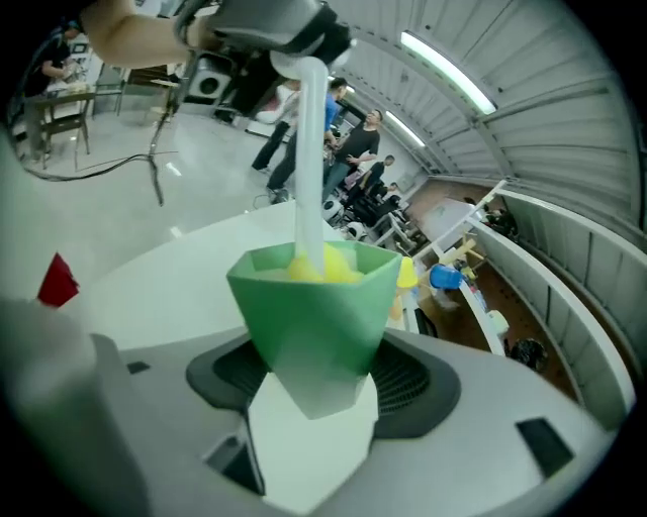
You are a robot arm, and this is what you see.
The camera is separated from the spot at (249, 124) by 3.20 metres.
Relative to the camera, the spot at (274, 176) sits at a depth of 1.87 metres.
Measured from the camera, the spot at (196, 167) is 1.50 metres away.
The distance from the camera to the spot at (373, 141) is 1.93 metres.
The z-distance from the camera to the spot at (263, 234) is 0.33 metres.
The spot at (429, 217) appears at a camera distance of 2.15 metres.
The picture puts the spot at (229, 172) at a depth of 1.83 metres.
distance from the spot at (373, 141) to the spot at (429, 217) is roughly 1.47 metres
